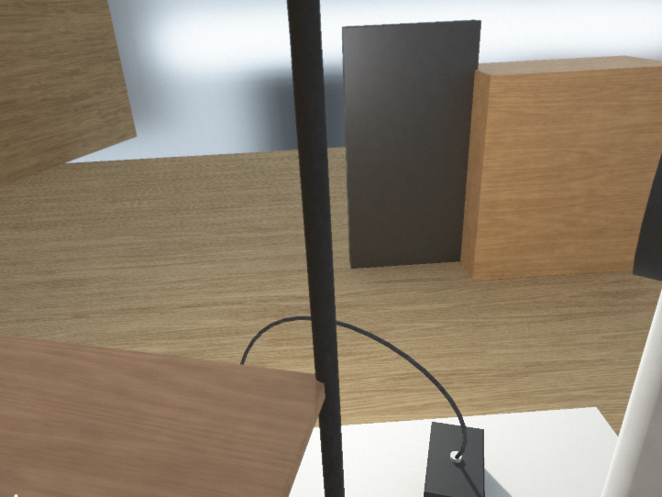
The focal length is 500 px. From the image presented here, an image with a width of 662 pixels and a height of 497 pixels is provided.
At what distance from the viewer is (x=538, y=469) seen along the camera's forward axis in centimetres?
67.0

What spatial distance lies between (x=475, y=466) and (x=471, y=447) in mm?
30

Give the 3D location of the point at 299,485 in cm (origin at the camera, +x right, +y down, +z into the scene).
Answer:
(-4.2, 31.5, 66.5)

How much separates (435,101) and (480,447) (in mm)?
1810

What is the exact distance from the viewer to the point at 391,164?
7.526 feet

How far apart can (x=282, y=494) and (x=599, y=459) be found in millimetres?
581

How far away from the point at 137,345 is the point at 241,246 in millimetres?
943

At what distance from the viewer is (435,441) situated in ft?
2.10

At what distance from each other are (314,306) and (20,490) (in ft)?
0.65

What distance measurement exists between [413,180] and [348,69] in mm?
577

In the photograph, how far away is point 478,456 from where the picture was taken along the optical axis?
2.019 feet

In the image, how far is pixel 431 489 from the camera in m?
0.58

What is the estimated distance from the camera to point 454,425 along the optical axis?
2.170 ft

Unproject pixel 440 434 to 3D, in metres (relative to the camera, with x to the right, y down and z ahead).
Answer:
(0.142, 0.241, 0.650)

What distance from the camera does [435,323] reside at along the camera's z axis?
205.6 centimetres

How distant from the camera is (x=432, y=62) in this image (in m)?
2.11

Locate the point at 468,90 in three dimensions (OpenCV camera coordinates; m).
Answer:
(0.590, -0.681, 2.169)

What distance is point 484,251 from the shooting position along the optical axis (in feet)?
7.50
